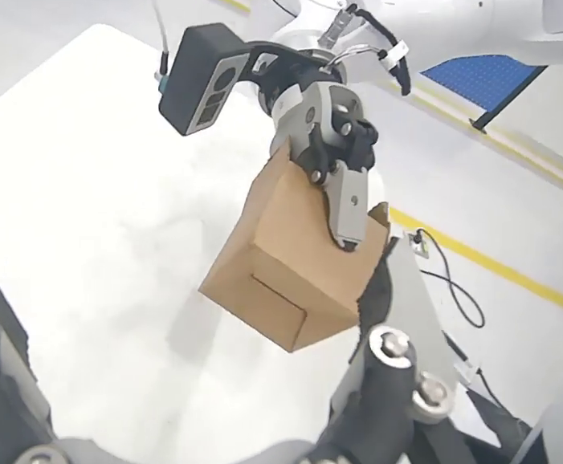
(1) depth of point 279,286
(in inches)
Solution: approx. 9.3 in
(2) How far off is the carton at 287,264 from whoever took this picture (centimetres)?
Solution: approx. 22.2 cm
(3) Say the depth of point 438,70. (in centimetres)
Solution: approx. 315.0 cm
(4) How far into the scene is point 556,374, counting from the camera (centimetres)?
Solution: approx. 182.5 cm
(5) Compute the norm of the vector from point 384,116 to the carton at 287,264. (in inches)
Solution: approx. 104.0 in
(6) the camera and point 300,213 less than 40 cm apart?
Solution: yes
